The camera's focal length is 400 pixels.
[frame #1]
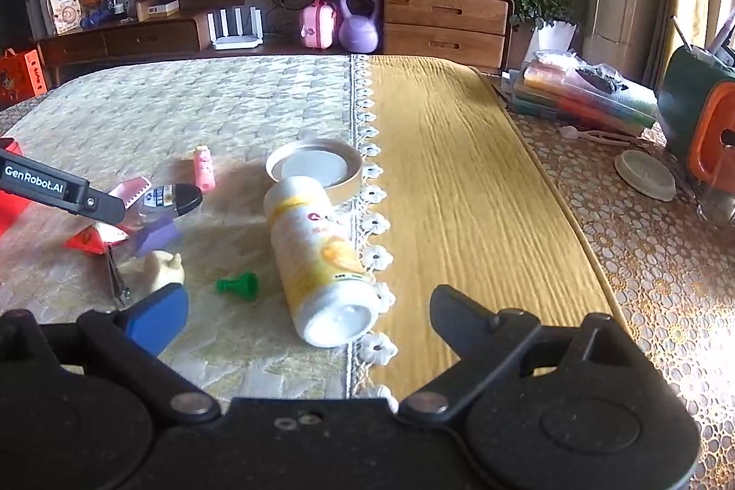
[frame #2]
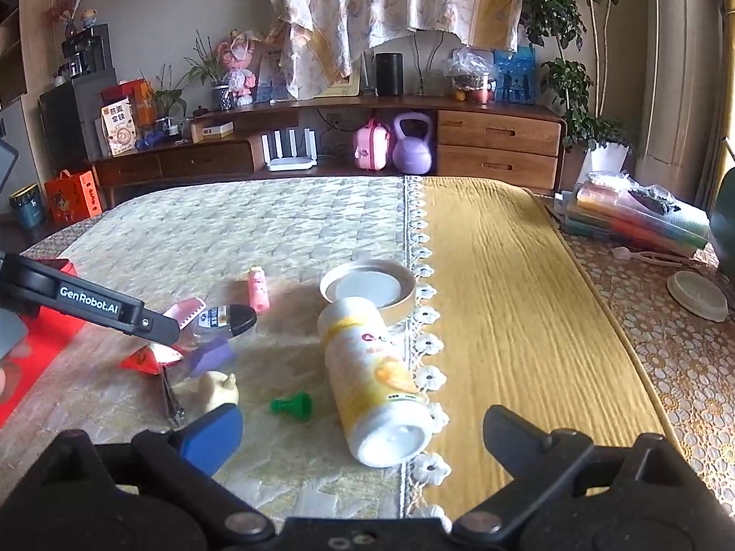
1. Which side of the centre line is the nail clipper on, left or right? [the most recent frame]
left
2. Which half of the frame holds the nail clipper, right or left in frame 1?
left
